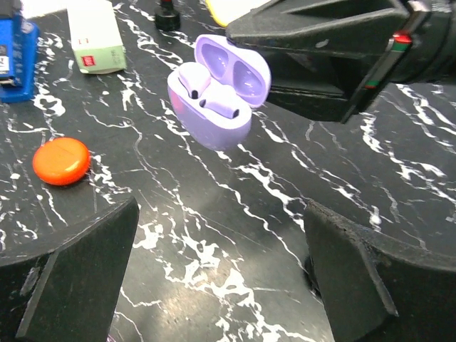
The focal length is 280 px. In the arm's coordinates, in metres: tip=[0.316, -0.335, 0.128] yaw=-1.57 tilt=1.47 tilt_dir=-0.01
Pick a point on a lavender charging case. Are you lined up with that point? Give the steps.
Lavender charging case: at (238, 68)
Spot straight below the gripper: (203, 267)
Gap right in the image: about 0.001 m
Gap up in the image: about 0.045 m
Image right, in the arm's axes = (cos(yaw), sin(yaw)) = (cos(-1.57), sin(-1.57)) = (0.001, -1.000)
Image up, in the arm's axes = (-sin(yaw), cos(yaw)) = (1.000, 0.001)
Move = gap right * image right + gap up * image up = 0.001 * (0.001, -1.000) + 0.045 * (1.000, 0.001) = (0.045, -0.001) m
Target = tip + move = (0.316, -0.335) + (0.045, -0.001) = (0.361, -0.336) m
Length of the move = sqrt(0.045^2 + (-0.001)^2) = 0.045 m
Lined up (within 0.02 m)? 0.045 >= 0.02, so no
